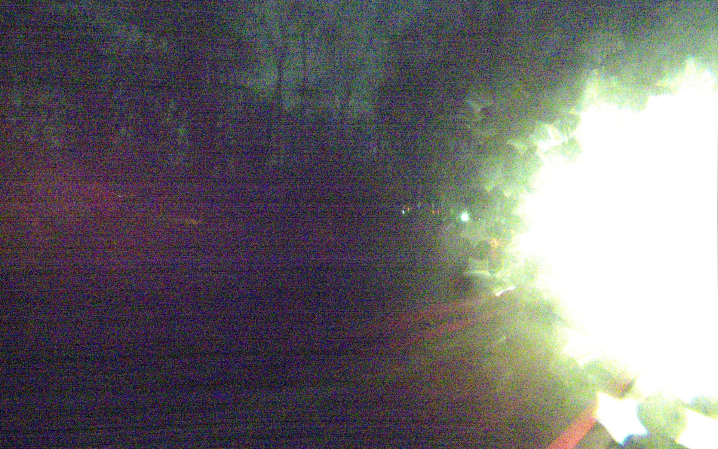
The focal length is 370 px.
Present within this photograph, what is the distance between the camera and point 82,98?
4276mm

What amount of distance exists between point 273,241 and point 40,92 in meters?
3.66

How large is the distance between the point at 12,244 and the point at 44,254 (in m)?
0.23

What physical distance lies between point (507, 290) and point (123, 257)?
11235mm

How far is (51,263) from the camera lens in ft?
10.3

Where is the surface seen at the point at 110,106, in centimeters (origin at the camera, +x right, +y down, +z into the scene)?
(-305, -137, 465)

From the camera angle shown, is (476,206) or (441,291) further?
(441,291)

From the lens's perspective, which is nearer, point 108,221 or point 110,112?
point 108,221

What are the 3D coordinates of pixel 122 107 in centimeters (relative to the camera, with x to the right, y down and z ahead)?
(-297, -139, 476)

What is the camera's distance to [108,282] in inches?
147

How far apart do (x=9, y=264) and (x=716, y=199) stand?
5342cm

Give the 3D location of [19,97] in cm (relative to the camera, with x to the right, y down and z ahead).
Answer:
(-398, -141, 441)

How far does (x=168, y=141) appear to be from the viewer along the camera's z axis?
15.9 feet

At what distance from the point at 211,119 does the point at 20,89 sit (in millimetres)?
2277

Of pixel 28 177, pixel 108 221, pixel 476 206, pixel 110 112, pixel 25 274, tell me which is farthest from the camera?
pixel 476 206

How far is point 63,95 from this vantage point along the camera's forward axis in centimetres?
419

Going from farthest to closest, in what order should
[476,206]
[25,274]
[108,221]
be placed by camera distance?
[476,206] → [108,221] → [25,274]

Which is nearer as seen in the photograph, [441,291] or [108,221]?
[108,221]

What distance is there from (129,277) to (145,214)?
69cm

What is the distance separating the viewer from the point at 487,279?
11411mm

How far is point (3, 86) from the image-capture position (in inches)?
163

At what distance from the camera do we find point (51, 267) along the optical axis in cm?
326

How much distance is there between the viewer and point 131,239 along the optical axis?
158 inches
